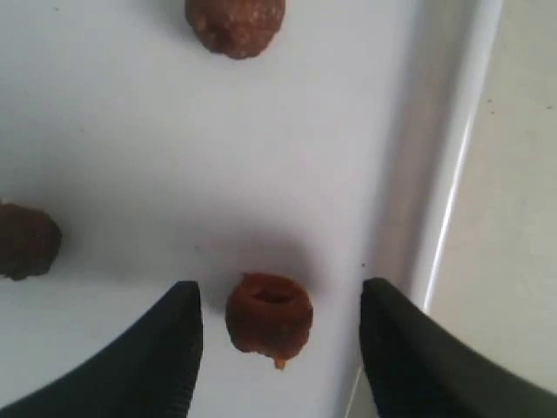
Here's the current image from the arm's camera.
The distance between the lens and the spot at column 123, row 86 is 13 cm.
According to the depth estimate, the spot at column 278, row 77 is 13 cm from the camera.
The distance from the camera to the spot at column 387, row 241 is 13 cm.
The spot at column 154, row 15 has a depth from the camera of 13 cm.
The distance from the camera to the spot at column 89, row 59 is 13 cm.
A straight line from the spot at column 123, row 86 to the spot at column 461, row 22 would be 10 cm long.
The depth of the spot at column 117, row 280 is 14 cm.
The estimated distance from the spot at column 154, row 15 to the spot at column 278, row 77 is 4 cm.
